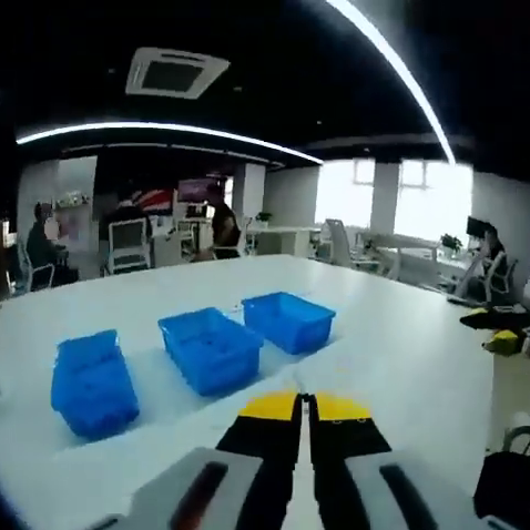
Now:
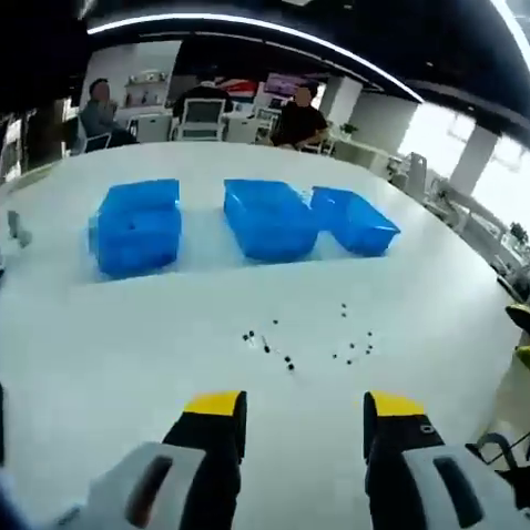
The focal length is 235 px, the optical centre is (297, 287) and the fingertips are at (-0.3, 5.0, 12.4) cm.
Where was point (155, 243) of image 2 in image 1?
[114, 401]
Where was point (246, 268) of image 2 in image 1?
[205, 408]
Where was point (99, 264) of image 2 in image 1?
[68, 424]
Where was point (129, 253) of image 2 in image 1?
[93, 414]
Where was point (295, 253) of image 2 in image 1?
[245, 377]
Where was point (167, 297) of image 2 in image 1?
[142, 450]
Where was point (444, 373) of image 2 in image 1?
[429, 419]
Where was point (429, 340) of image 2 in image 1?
[402, 398]
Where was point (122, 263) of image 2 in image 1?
[90, 423]
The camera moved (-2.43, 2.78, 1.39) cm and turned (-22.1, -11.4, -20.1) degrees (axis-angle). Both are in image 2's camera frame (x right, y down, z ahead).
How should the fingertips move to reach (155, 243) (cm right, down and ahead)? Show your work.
Same point in image 1: (114, 401)
Lens distortion: too large to triangulate
Depth ≈ 23.2 cm
Right of the camera ≈ -16.4 cm
Down from the camera ≈ -5.1 cm
From the fingertips = (right, down, depth) - fingertips = (-16.4, -5.1, 23.2) - (-0.3, 5.0, 12.4) = (-16.1, -10.1, 10.8) cm
Between the fingers? no
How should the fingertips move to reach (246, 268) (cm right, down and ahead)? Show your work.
Same point in image 1: (205, 408)
Lens distortion: too large to triangulate
Depth ≈ 29.1 cm
Right of the camera ≈ -6.5 cm
Down from the camera ≈ -2.3 cm
From the fingertips = (right, down, depth) - fingertips = (-6.5, -2.3, 29.1) - (-0.3, 5.0, 12.4) = (-6.2, -7.3, 16.7) cm
Between the fingers? no
